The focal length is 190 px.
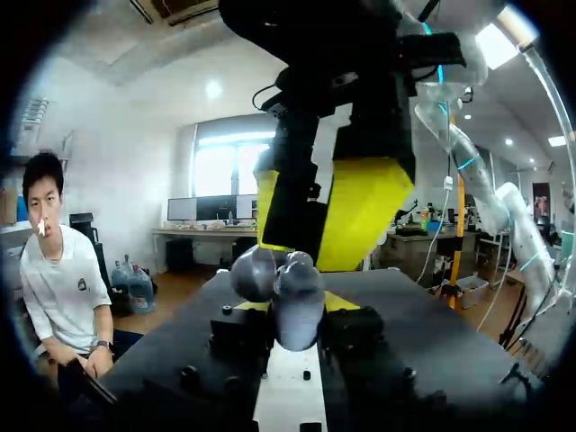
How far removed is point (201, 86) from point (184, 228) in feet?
6.227

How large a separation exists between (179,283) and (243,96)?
2.711 meters

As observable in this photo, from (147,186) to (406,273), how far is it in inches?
129.29

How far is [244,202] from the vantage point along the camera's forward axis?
2.486 meters

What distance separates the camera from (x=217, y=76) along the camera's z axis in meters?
1.653

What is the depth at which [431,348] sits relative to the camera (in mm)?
209

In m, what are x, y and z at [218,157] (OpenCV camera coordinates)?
(-1.325, -1.070, 2.900)

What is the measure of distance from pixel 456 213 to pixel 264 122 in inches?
137.31

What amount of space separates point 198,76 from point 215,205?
5.799 feet

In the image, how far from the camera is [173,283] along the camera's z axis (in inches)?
80.15

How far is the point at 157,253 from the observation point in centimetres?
226.1

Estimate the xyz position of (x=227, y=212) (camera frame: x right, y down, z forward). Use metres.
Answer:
(-0.943, -0.099, 2.468)

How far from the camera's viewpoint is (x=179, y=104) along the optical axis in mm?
2016

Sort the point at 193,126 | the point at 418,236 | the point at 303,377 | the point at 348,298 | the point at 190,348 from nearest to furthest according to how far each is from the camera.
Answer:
the point at 303,377, the point at 190,348, the point at 348,298, the point at 418,236, the point at 193,126

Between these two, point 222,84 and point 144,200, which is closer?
point 222,84

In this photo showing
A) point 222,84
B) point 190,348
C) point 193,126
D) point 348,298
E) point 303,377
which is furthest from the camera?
point 193,126

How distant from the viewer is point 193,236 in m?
2.836

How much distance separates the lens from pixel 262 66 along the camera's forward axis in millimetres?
1599

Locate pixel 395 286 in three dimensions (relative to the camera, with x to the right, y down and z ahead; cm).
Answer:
(30.1, 20.2, 49.5)

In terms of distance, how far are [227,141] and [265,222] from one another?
327.6cm

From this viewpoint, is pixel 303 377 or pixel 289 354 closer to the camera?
pixel 303 377

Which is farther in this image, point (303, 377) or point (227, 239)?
point (227, 239)

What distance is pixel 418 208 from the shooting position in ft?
8.568
